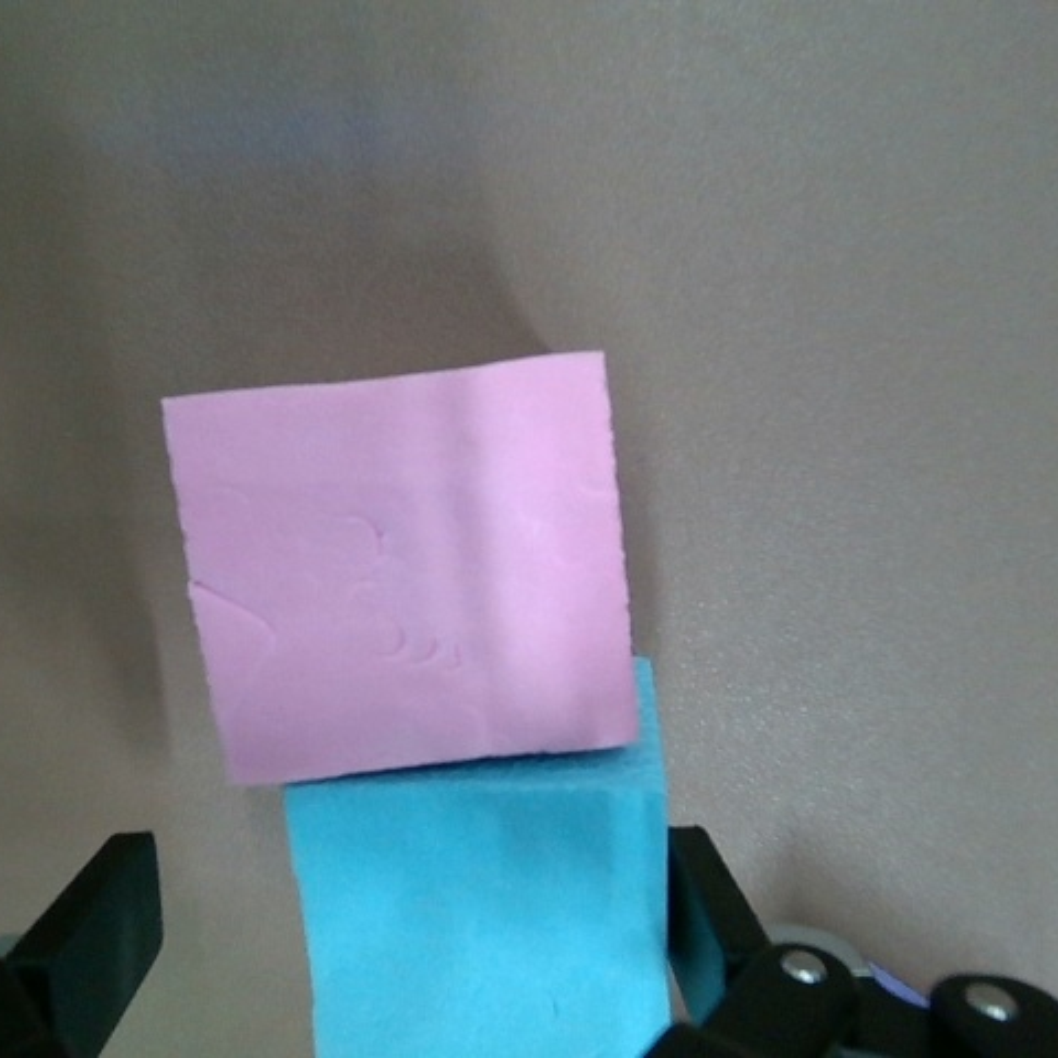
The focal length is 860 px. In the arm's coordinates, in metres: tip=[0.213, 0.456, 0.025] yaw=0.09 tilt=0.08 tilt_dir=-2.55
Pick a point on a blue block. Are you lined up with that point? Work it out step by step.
Blue block: pixel (486, 913)
Spot straight below the gripper: (411, 842)
Offset right in the image ≈ 0.016 m
Offset up in the image ≈ 0.006 m, after correcting for the viewing angle (in raw pixels, the point is below the landing spot)
Image right, in the arm's axes = (cos(yaw), sin(yaw)) = (cos(0.09), sin(0.09)) = (0.996, 0.090)
Image up, in the arm's axes = (-sin(yaw), cos(yaw)) = (-0.090, 0.996)
Move = offset right × image right + offset up × image up = 0.016 × (0.996, 0.090) + 0.006 × (-0.090, 0.996) = (0.015, 0.007) m
Goal = tip + move = (0.213, 0.456) + (0.015, 0.007) = (0.228, 0.463) m
Length of the move = √(0.015² + 0.007²) = 0.017 m
Lined up (within 0.02 m)? 0.017 < 0.02, so yes
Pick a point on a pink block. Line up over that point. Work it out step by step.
Pink block: pixel (406, 549)
Spot straight below the gripper: (411, 842)
Offset right in the image ≈ 0.004 m
Offset up in the image ≈ 0.063 m
Image right, in the arm's axes = (cos(yaw), sin(yaw)) = (cos(0.09), sin(0.09)) = (0.996, 0.090)
Image up, in the arm's axes = (-sin(yaw), cos(yaw)) = (-0.090, 0.996)
Move = offset right × image right + offset up × image up = 0.004 × (0.996, 0.090) + 0.063 × (-0.090, 0.996) = (-0.002, 0.063) m
Goal = tip + move = (0.213, 0.456) + (-0.002, 0.063) = (0.211, 0.519) m
Length of the move = √((-0.002)² + 0.063²) = 0.063 m
Lined up already (within 0.02 m)? 0.063 ≥ 0.02, so no
